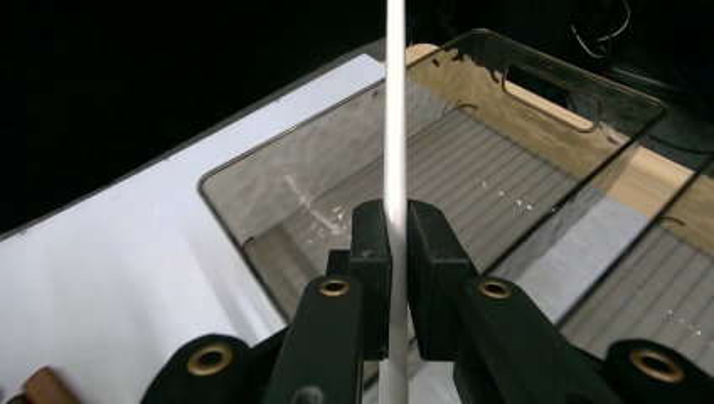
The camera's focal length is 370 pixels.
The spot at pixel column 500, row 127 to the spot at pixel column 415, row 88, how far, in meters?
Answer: It's about 0.093 meters.
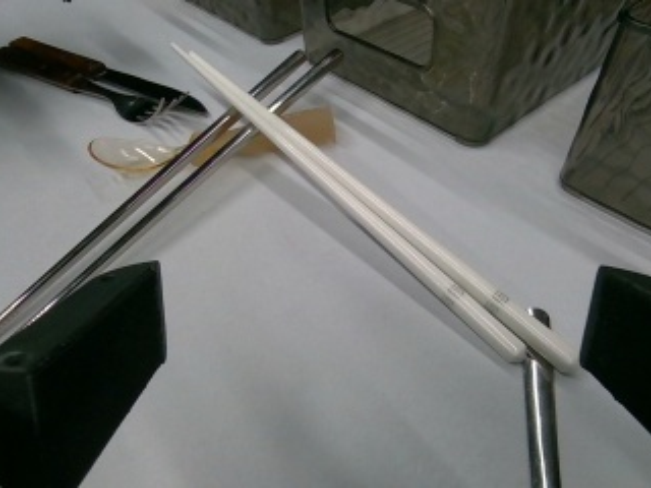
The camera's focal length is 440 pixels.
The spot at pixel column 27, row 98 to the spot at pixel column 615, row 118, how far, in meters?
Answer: It's about 0.351 meters.
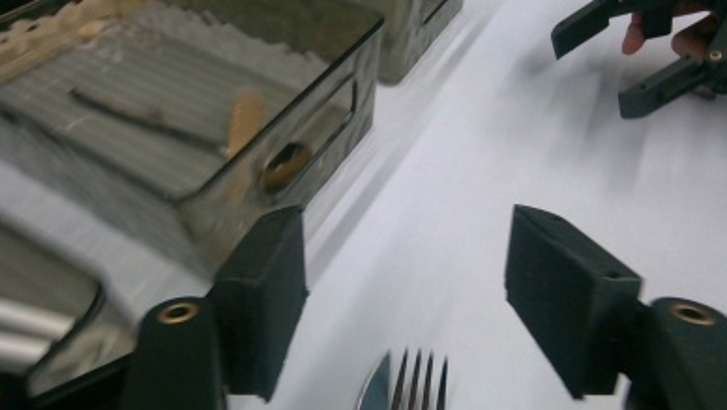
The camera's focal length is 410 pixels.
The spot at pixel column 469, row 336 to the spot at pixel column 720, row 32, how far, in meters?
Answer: It's about 0.214 meters.
